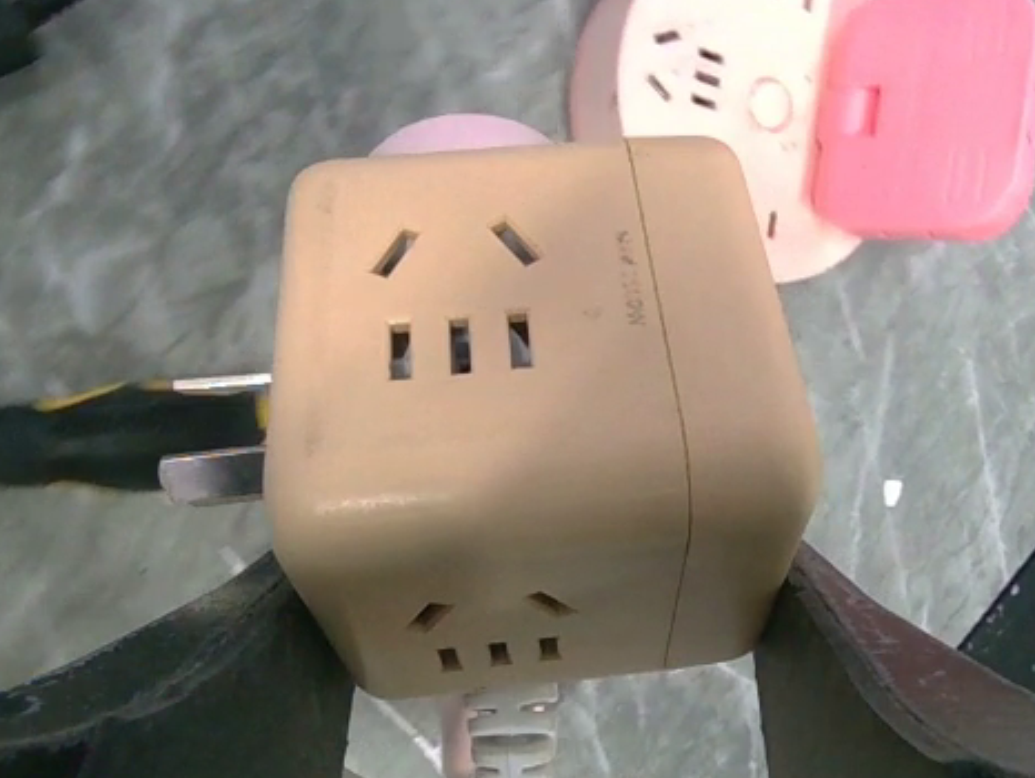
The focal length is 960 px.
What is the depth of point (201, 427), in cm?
21.7
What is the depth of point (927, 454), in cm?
35.1
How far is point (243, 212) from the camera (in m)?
0.238
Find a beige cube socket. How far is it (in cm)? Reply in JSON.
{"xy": [543, 450], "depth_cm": 10.0}
